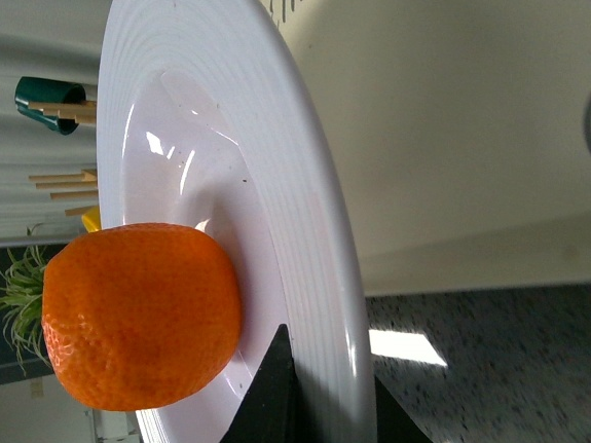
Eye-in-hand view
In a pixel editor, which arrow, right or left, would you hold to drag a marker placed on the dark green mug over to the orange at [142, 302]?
Right

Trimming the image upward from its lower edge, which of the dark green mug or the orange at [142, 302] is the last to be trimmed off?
The dark green mug

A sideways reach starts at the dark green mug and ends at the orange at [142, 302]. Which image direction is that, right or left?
Right

